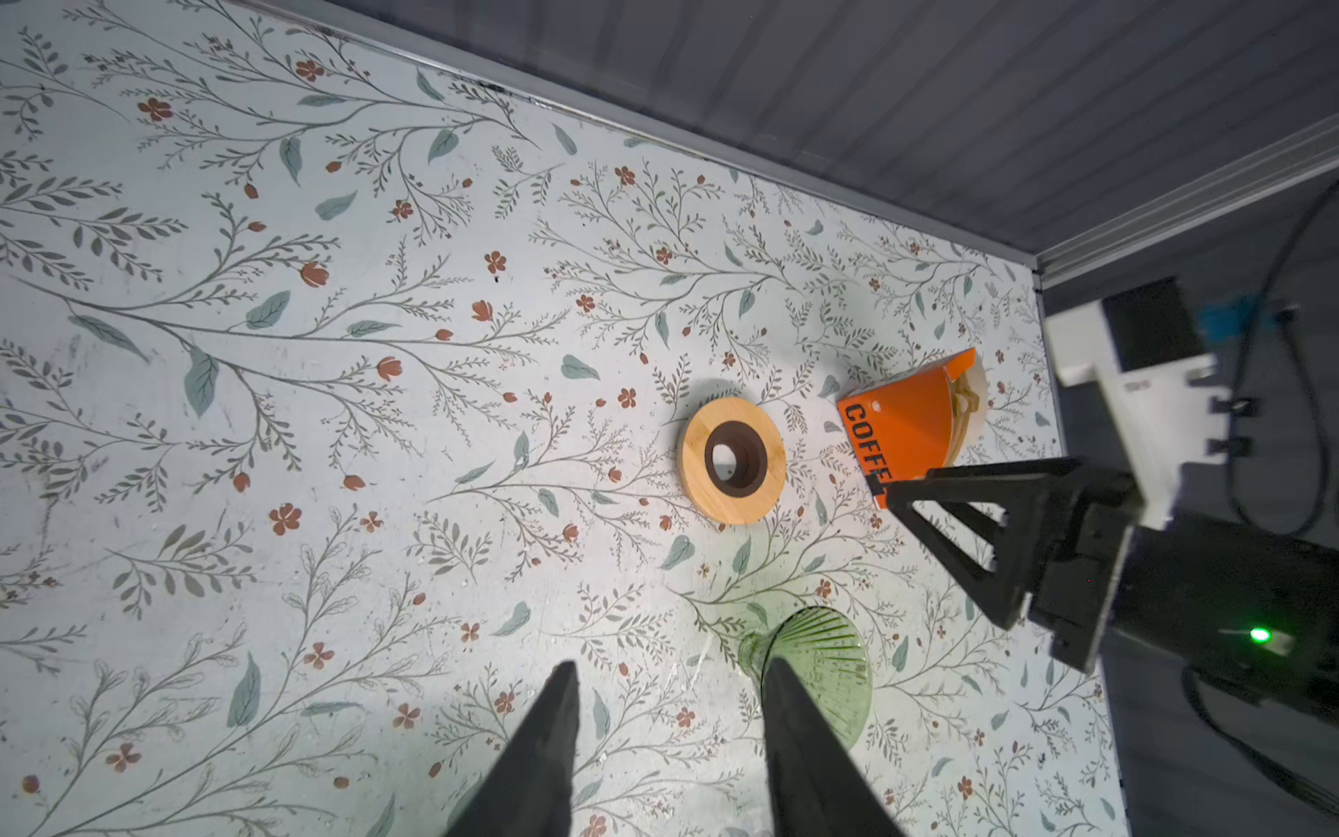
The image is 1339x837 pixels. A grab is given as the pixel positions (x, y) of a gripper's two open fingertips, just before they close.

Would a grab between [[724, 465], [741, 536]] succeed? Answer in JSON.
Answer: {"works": true}

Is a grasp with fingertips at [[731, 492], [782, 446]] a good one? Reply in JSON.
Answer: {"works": false, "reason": "finger_hits_object"}

